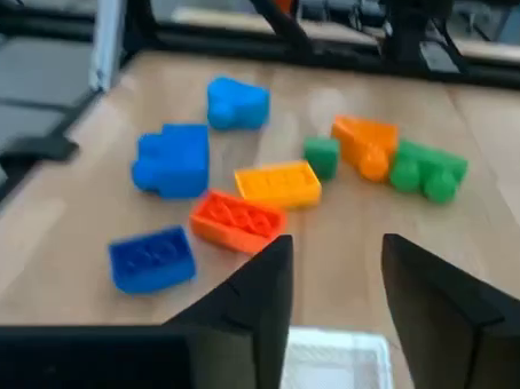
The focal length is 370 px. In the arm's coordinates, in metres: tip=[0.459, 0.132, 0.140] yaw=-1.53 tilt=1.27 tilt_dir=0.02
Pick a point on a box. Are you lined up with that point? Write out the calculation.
Box: pixel (327, 352)
Going straight down, the gripper lands: below the picture
Error right in the picture: about 0.011 m
Error up in the picture: about 0.029 m
Picture right, in the arm's axes = (cos(yaw), sin(yaw)) = (cos(-1.53), sin(-1.53)) = (0.041, -0.999)
Picture up, in the arm's axes = (-sin(yaw), cos(yaw)) = (0.999, 0.041)
Move = error right * picture right + error up * picture up = 0.011 * (0.041, -0.999) + 0.029 * (0.999, 0.041) = (0.029, -0.010) m
Target = tip + move = (0.459, 0.132) + (0.029, -0.010) = (0.488, 0.122) m
Distance to move = sqrt(0.029^2 + (-0.010)^2) = 0.031 m
Lined up (within 0.02 m)? 0.031 >= 0.02, so no
